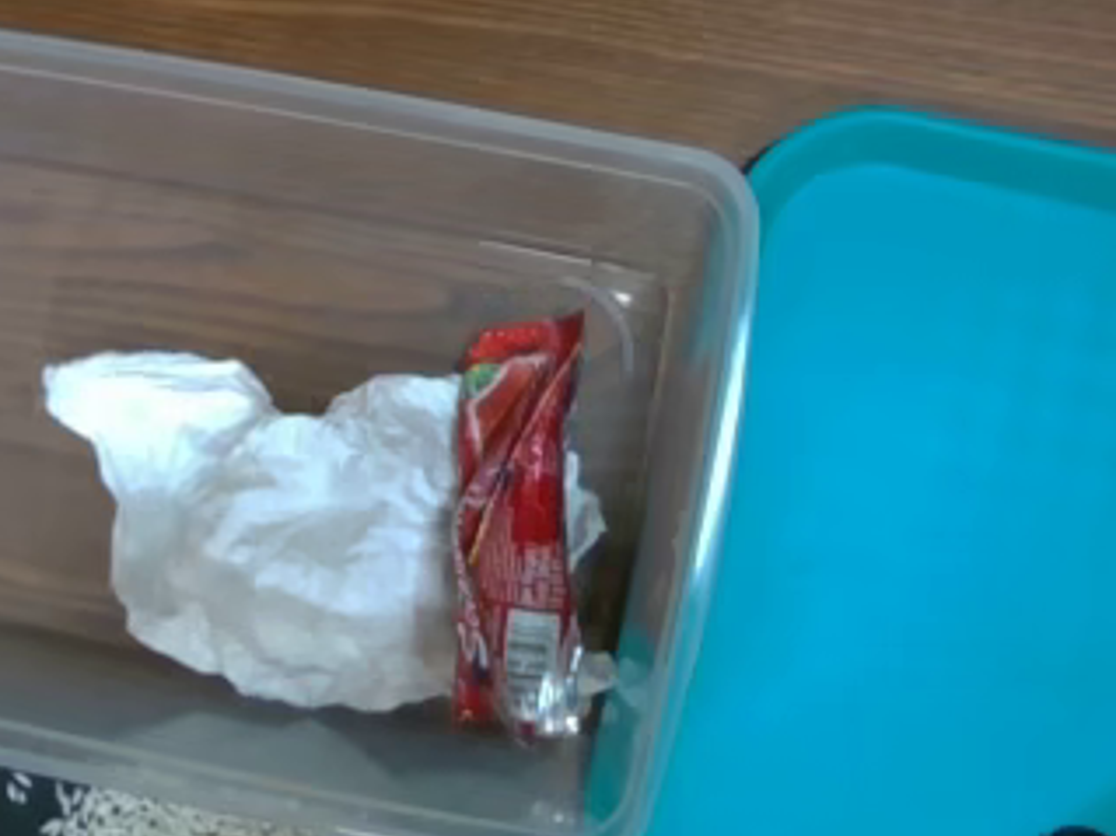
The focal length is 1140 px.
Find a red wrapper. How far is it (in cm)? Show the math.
Location: (523, 362)
Edge pixels: (516, 736), (519, 323)
Apparent size = √((519 − 516)² + (736 − 323)²) = 413 px
Real size ≈ 12.9 cm
Depth = focal length × real size ÷ apparent size = 1140 × 12.9 ÷ 413 = 35.6 cm
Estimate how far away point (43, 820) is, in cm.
38.9
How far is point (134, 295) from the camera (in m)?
0.394
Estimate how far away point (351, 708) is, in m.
0.365
